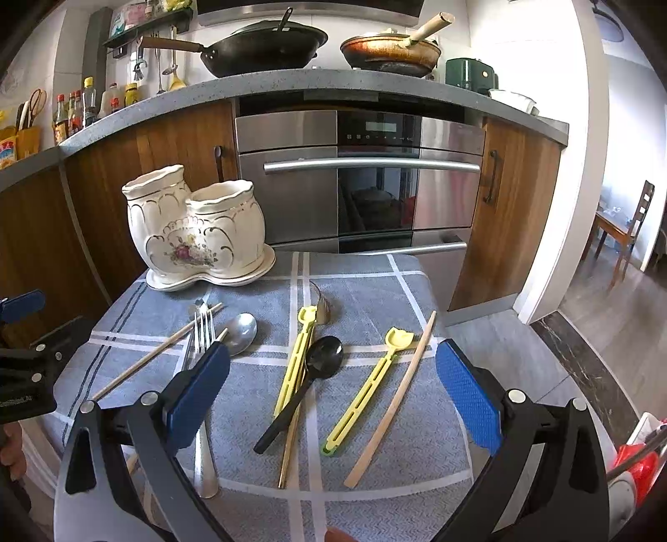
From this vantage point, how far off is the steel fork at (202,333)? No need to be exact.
Approx. 24 cm.
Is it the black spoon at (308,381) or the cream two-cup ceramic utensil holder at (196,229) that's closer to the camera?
The black spoon.
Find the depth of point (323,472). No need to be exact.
Approx. 13 cm.
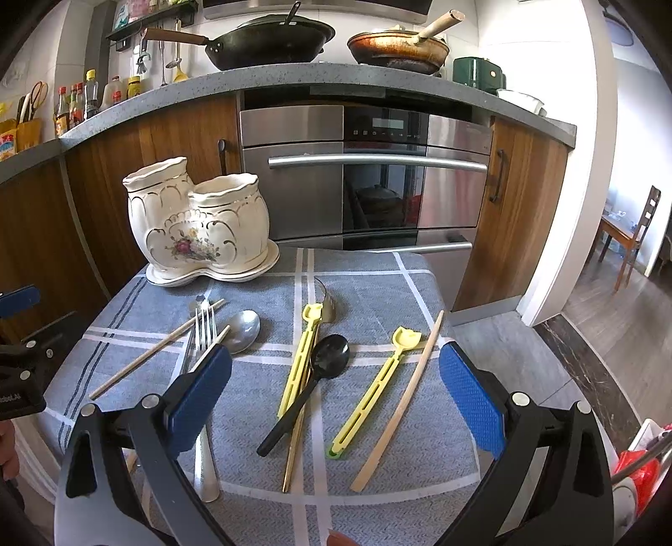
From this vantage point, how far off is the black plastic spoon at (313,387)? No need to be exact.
Approx. 18 cm.
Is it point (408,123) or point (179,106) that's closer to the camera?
Point (179,106).
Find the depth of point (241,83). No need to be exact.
Approx. 34 cm.
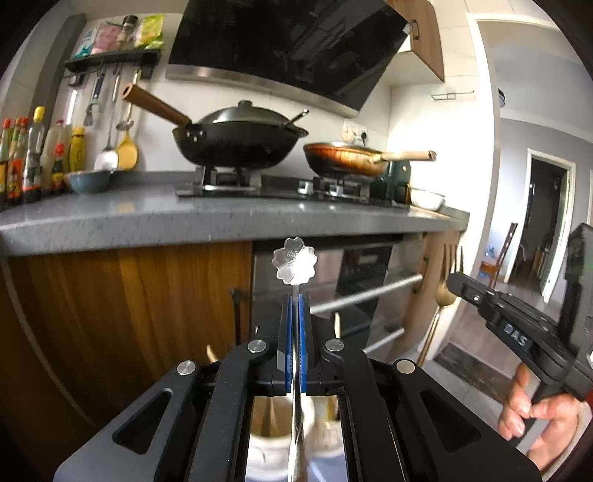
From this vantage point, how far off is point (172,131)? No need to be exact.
Approx. 47 cm.
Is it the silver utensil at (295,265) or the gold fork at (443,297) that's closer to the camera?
The silver utensil.
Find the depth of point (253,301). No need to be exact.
Approx. 40 cm.
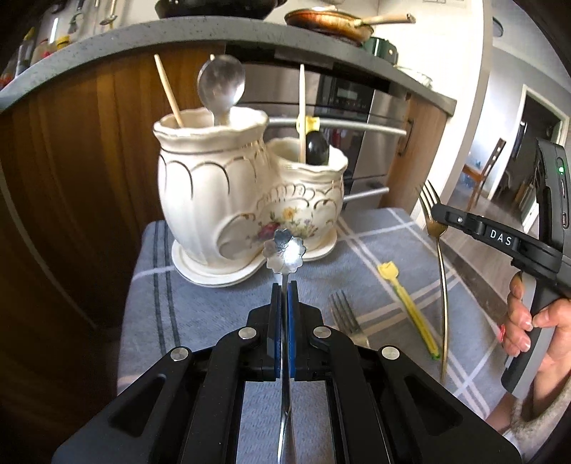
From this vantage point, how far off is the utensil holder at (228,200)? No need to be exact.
Approx. 14 cm.
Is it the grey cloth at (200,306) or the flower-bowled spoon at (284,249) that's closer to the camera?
The flower-bowled spoon.
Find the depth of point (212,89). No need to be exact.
Approx. 14 cm.
